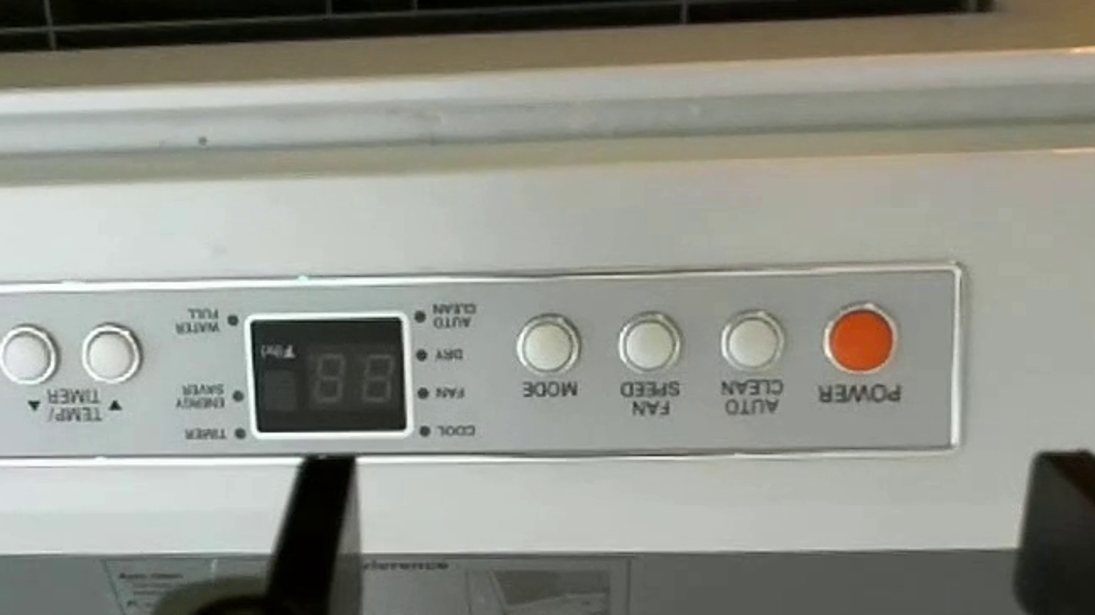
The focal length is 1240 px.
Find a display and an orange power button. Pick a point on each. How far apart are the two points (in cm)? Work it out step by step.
Display: at (326, 360), depth ≈ 32.3 cm
Orange power button: at (859, 335), depth ≈ 31.1 cm
Offset across the image ≈ 13.5 cm
Depth offset = 32.3 − 31.1 = 1.2 cm
Straight-line distance = √(offset across the image² + depth offset²) = √(13.5² + 1.2²) = 13.6 cm
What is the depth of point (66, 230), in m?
0.324
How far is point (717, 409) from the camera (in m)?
0.318
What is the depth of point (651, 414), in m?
0.319
